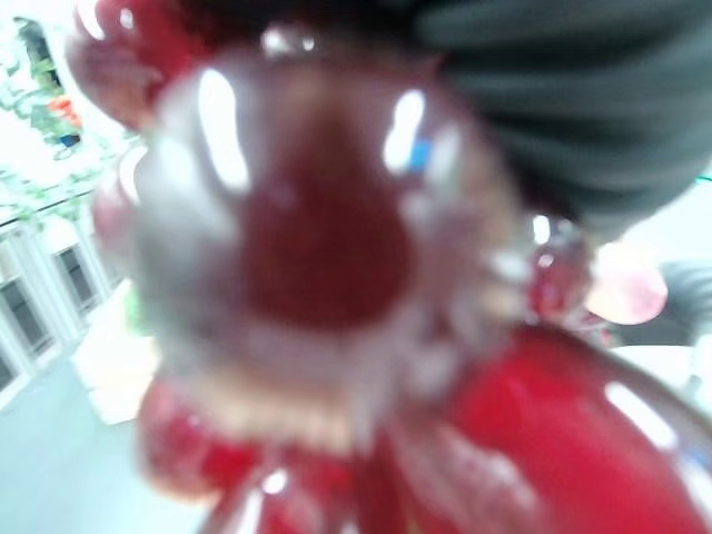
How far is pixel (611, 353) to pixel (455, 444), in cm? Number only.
3.3
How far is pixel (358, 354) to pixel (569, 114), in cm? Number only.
4.7
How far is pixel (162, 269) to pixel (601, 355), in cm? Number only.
7.5
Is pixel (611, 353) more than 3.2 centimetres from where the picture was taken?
yes
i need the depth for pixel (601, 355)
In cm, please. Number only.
6.0
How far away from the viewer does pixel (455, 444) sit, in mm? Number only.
55
